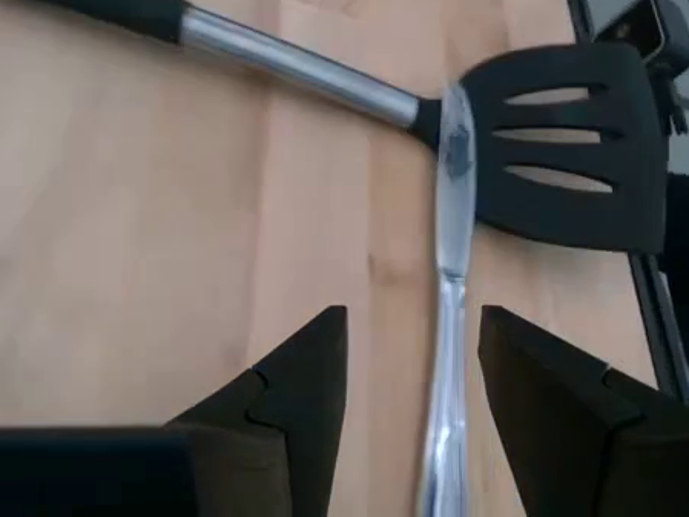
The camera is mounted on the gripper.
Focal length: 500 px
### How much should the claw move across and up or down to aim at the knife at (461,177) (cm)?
Lining up the fingers on the knife at (461,177) means moving them 3.2 centimeters to the right and 0.6 centimeters up.

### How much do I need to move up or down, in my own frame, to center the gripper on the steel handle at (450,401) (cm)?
The up/down move of the end effector in its own frame that lines it up with the steel handle at (450,401) is 6.9 centimeters down.

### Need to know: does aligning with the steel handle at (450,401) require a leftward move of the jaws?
No.

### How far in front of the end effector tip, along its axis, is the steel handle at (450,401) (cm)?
The remaining forward travel before the fingers are even with the steel handle at (450,401) is 6.6 centimeters.

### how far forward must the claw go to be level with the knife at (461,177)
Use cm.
Ignoring sideways offset, the knife at (461,177) is ahead of the fingertips along the approach axis by 13.4 centimeters.

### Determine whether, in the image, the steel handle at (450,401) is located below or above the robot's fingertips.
In the image, the steel handle at (450,401) is below the robot's fingertips.

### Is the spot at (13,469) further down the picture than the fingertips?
Yes.

